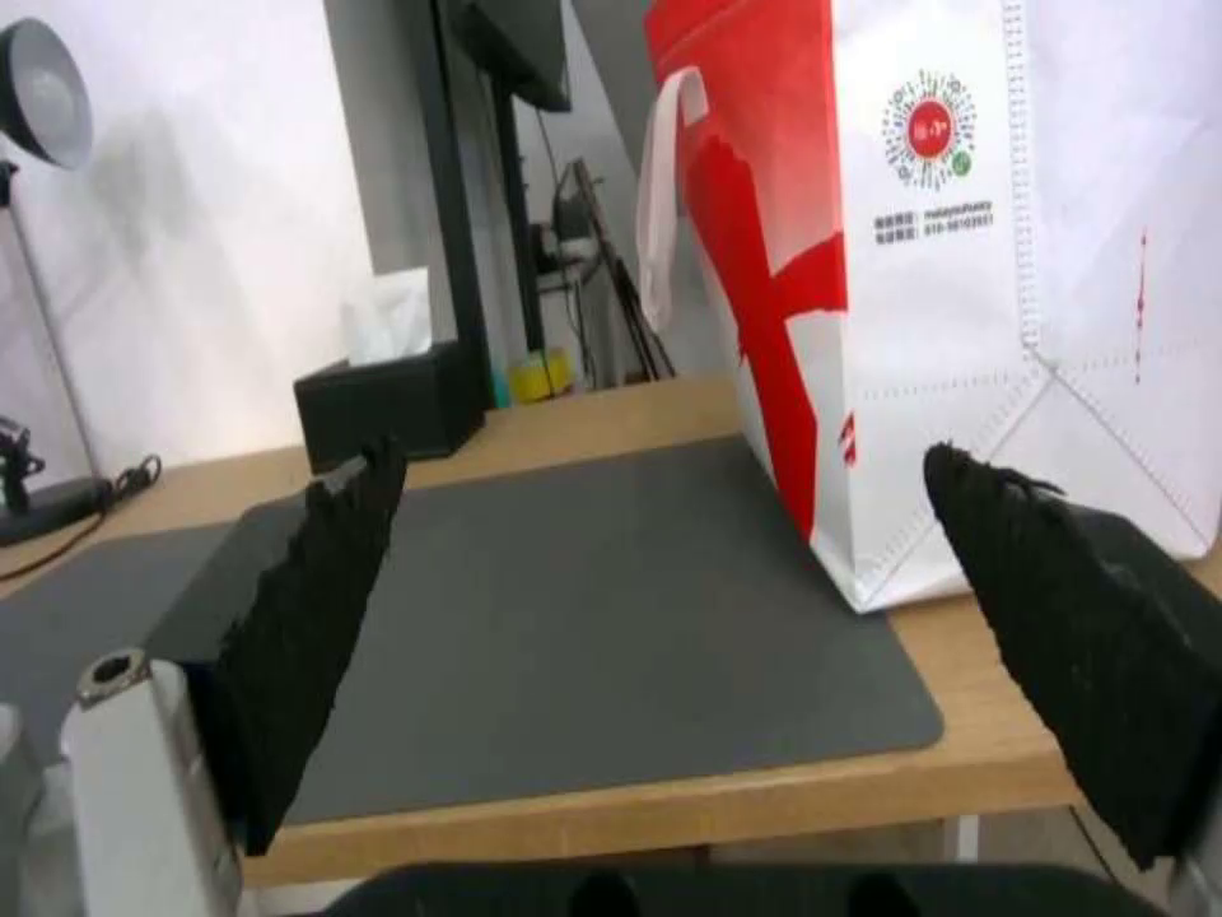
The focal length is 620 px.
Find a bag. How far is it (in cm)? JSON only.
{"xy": [952, 201], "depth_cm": 31.4}
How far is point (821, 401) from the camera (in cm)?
34.7
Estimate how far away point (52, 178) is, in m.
0.914
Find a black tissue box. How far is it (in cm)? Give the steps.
Position in the image: (421, 399)
Edge pixels: (302, 426), (481, 392)
Size in the image = √((481 - 302)² + (426 - 392)²) = 182 px
Physical size ≈ 22.8 cm
Depth = focal length × physical size / size in the image = 620 × 22.8 / 182 = 77.7 cm
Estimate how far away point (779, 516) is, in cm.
48.4
